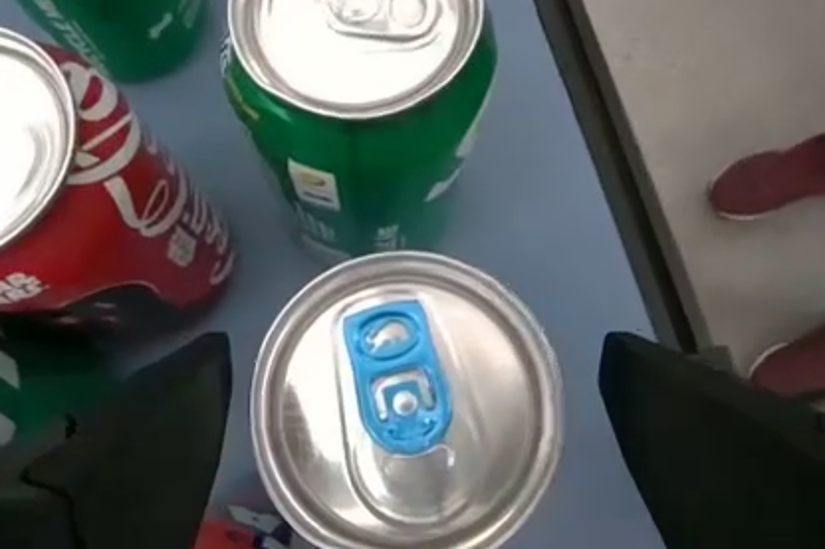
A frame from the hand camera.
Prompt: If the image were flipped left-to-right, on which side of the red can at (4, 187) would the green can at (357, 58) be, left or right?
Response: left

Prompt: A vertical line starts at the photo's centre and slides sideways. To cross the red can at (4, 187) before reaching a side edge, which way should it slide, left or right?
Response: left

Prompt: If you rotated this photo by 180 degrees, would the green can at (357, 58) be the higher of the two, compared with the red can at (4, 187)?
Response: no

